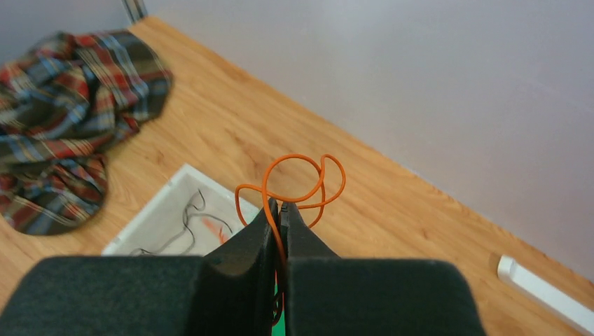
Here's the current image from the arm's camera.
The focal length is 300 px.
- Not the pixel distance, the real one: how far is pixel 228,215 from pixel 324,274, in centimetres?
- roughly 41.3 cm
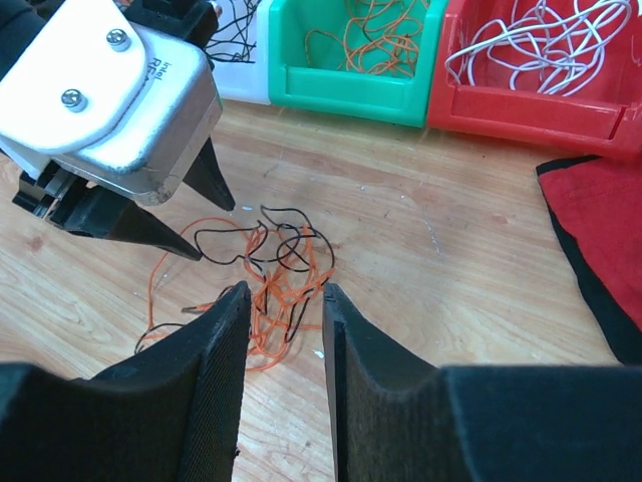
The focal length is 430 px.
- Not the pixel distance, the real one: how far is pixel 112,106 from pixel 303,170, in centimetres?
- roughly 23.2 cm
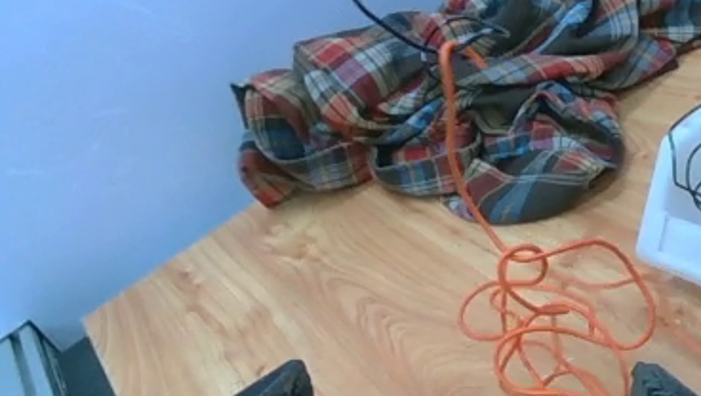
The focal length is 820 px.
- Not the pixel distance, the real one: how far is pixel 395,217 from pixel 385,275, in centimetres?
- roughly 6.9 cm
